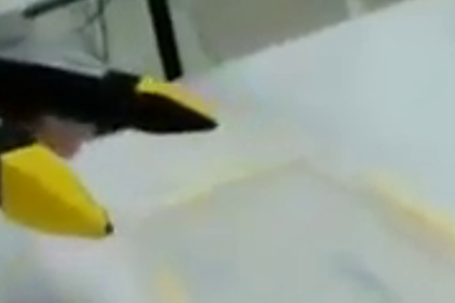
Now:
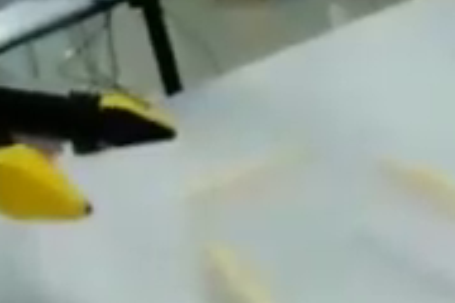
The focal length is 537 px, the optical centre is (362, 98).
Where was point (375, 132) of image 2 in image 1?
[374, 143]
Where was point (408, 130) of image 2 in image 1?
[410, 142]
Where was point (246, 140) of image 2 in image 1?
[235, 142]
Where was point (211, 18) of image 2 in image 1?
[225, 1]
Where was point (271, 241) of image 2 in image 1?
[247, 264]
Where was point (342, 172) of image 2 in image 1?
[333, 188]
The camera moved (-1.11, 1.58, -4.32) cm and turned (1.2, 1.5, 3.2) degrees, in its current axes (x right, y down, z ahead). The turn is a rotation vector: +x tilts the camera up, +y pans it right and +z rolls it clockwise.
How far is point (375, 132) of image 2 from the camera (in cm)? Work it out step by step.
In image 1: (374, 143)
Lens distortion: small
Corrected for the turn = (374, 143) rotated by (-1.2, -1.5, -3.2) degrees = (363, 154)
Shift in y = 154 − 132 = 22 px
Pixels from centre = 154 − 98 = 56 px
Depth = (focal length × move down − pixels from centre × move ahead) / shift = (537 × 1.58 − 56 × (-4.32)) / 22 = (848.46 − (-241.92)) / 22 = 1090.38 / 22 = 49.6 cm
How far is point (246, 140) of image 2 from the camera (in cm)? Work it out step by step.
In image 1: (235, 142)
Lens distortion: small
Corrected for the turn = (235, 142) rotated by (-1.2, -1.5, -3.2) degrees = (223, 161)
Shift in x = 223 − 246 = -23 px
Pixels from centre = 223 − 362 = -139 px
Depth = (focal length × move right − pixels from centre × move ahead) / shift = (537 × (-1.11) − (-139) × (-4.32)) / (-23) = (-596.07 − 600.48) / (-23) = -1196.55 / (-23) = 52.0 cm
